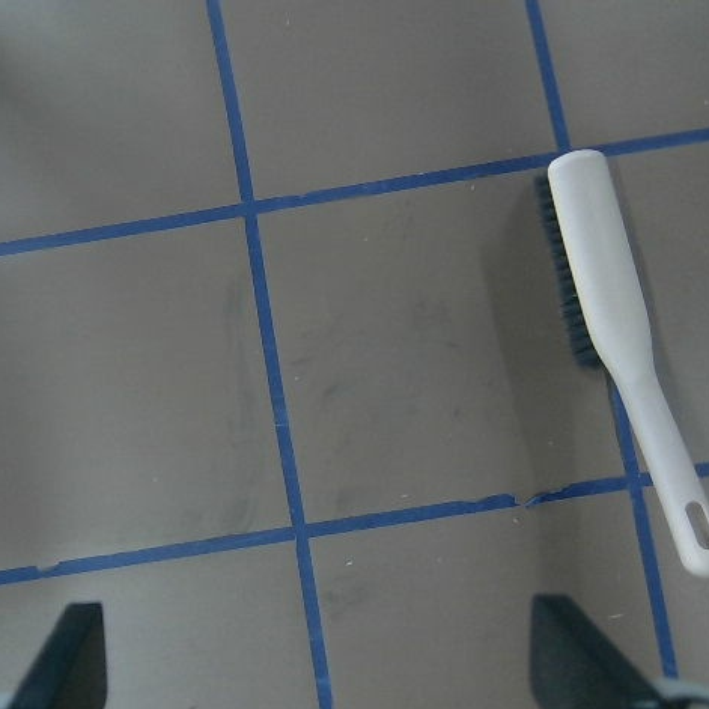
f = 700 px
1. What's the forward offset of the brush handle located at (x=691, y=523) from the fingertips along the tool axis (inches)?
9.9
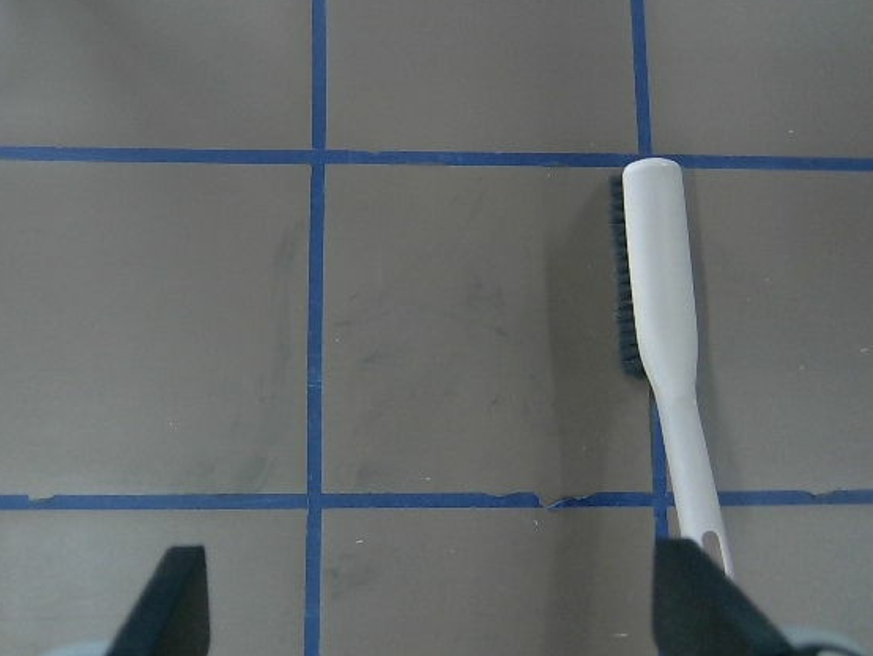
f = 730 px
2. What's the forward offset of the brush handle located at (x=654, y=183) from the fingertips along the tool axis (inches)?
12.7
